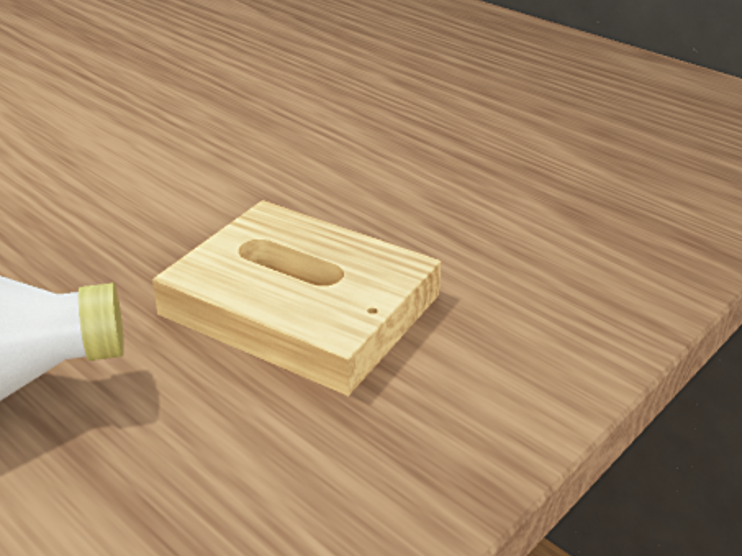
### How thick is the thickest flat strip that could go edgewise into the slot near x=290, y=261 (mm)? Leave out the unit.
19

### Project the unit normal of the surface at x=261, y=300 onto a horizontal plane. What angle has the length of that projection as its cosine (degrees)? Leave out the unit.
90

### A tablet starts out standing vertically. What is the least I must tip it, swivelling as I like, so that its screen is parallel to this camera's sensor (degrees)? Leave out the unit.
36

